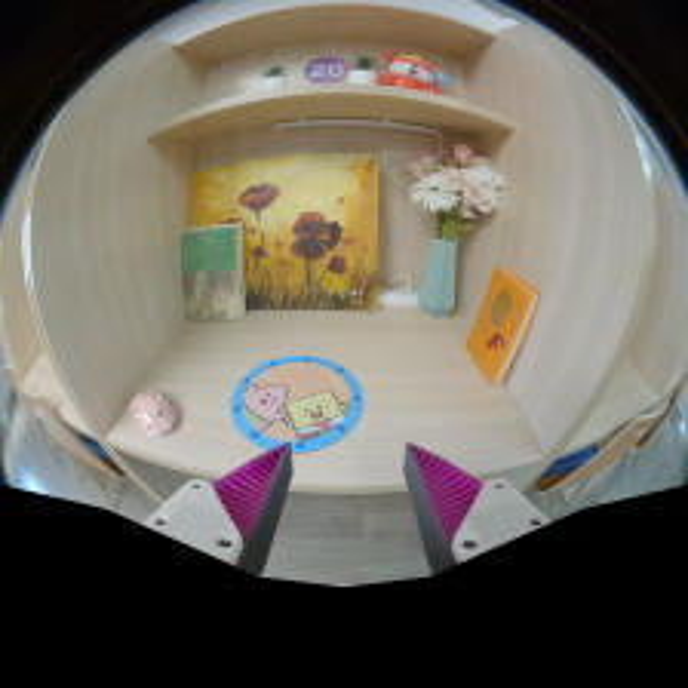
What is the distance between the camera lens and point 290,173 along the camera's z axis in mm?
542

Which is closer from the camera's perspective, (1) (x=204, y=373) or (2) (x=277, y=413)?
(2) (x=277, y=413)

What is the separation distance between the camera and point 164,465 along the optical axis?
1.009 ft

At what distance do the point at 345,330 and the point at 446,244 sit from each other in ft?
1.01

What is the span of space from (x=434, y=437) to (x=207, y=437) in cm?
34.1

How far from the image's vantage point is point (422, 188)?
49.4 centimetres

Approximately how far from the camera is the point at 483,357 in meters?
0.48

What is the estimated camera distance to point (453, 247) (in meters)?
0.56

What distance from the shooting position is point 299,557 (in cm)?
76.7

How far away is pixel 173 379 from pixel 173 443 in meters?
0.16

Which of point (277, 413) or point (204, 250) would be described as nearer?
point (277, 413)

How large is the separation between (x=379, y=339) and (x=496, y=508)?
0.51 meters

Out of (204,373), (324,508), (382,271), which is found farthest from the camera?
(324,508)

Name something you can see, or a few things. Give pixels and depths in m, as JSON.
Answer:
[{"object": "round blue mat", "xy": [299, 400], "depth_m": 0.425}, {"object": "orange card", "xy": [502, 320], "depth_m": 0.426}, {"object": "pink mouse", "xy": [148, 410], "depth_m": 0.335}]

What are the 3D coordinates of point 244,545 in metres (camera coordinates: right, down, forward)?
(-0.032, 0.064, 0.062)

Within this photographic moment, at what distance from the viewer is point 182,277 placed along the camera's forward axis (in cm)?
59.9

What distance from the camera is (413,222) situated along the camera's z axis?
65.3cm

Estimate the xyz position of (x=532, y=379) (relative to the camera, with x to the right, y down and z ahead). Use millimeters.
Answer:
(321, 62, 372)
